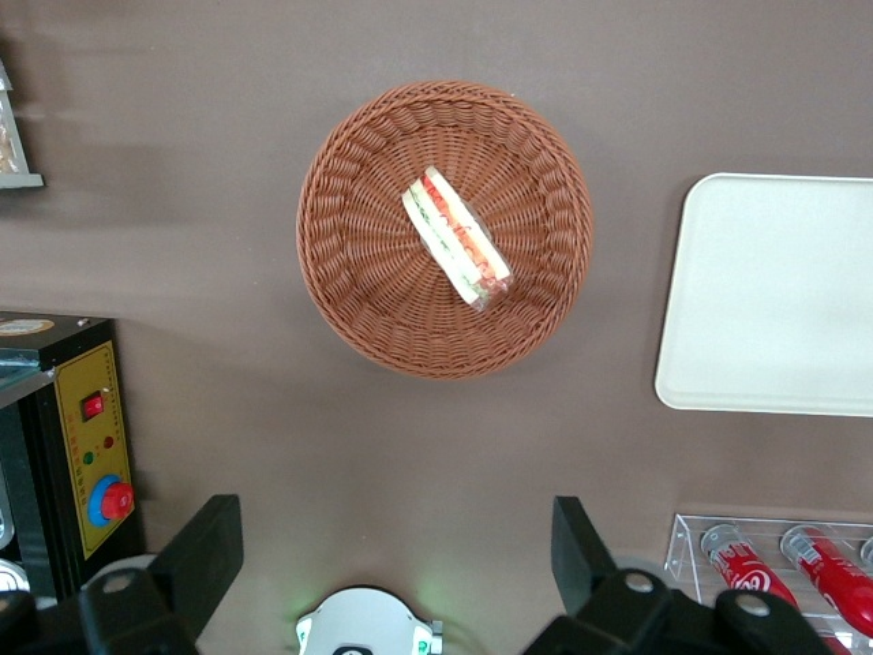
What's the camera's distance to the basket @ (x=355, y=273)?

58.0 centimeters

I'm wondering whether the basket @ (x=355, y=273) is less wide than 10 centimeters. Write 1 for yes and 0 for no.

0

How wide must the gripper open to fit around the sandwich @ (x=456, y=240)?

5.2 centimeters

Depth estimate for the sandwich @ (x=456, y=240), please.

47.7 centimeters

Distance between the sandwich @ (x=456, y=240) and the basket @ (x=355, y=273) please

15.0 centimeters

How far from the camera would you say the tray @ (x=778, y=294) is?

58.0 centimeters

